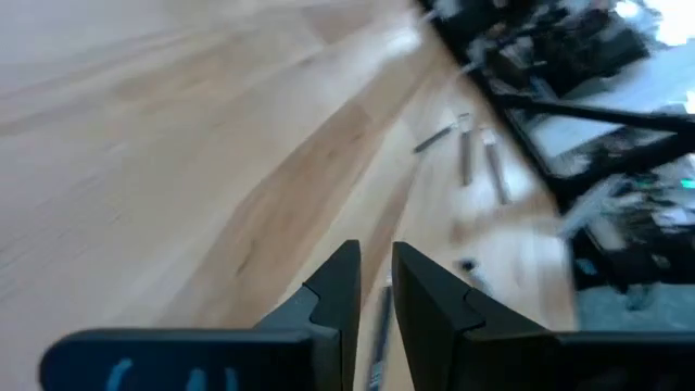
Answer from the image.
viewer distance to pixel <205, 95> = 0.175 m
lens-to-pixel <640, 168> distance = 0.599 m
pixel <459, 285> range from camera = 0.076 m
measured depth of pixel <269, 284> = 0.155 m
